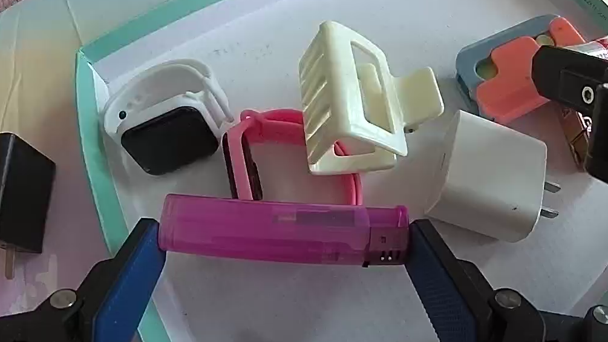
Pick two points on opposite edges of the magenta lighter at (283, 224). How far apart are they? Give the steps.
True size ≈ 1.8 cm
Edges: (282, 261), (285, 202)
Size in the image = √((285 − 282)² + (261 − 202)²) = 59 px
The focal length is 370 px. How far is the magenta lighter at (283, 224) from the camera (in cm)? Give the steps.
Distance = focal length × true size ÷ size in the image = 370 × 1.8 ÷ 59 = 11.3 cm
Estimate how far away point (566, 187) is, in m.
0.137
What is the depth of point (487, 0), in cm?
20.0
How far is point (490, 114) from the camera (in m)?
0.144
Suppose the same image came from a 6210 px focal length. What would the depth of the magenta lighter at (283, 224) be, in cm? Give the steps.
Distance = focal length × true size ÷ size in the image = 6210 × 1.8 ÷ 59 = 189.5 cm
